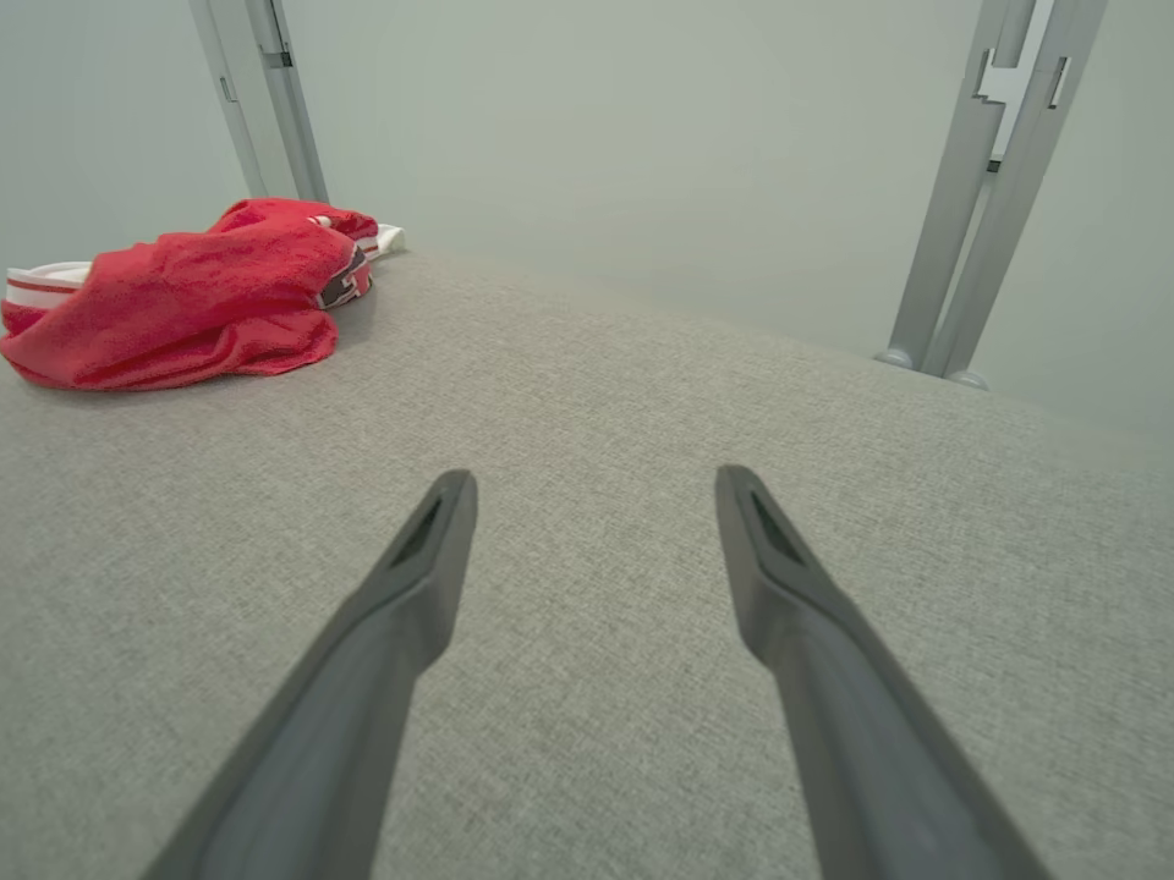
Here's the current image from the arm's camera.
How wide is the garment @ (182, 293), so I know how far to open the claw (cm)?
7.5 cm

